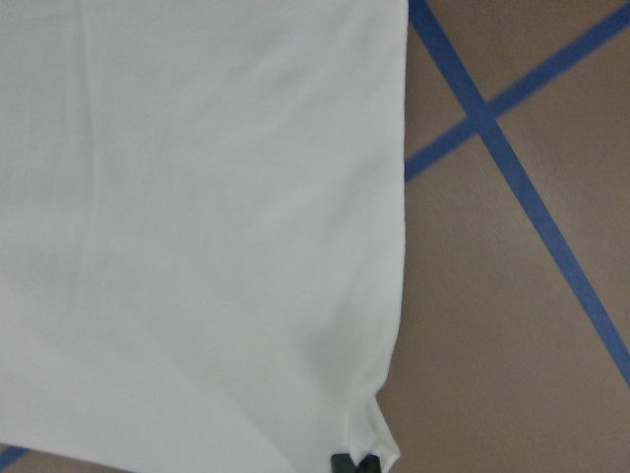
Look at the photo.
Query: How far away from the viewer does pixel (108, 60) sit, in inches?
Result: 8 inches or so.
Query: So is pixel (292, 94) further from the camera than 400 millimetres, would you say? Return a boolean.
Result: false
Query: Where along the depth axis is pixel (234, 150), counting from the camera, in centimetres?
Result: Estimated at 21 centimetres.
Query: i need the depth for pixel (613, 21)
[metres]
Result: I'd estimate 0.21 metres.
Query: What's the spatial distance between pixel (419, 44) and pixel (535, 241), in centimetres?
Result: Looks like 12 centimetres.
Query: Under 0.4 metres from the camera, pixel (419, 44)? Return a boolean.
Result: true
